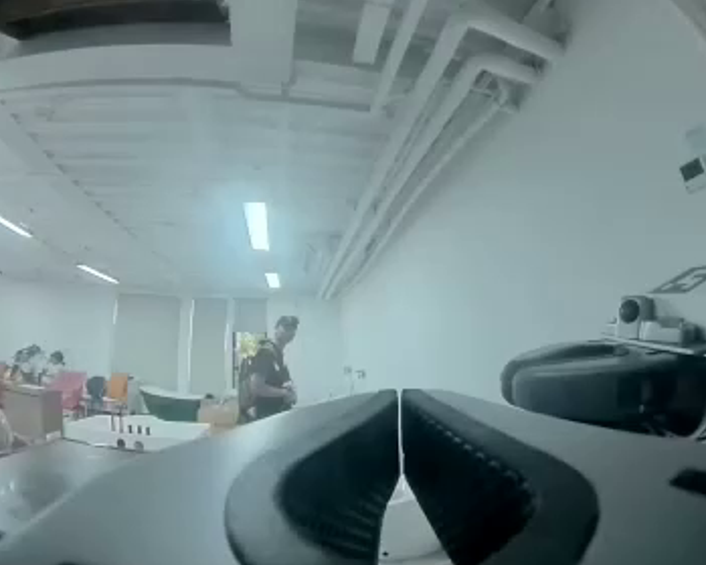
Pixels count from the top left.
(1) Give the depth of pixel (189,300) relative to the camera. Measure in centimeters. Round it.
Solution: About 523 cm.
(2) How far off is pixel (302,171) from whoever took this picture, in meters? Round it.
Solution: About 2.45 m.
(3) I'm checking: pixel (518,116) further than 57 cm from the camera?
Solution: Yes.
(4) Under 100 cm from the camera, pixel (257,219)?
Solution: No.
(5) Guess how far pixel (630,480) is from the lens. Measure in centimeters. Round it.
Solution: About 4 cm.
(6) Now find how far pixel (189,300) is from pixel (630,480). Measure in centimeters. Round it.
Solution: About 599 cm.
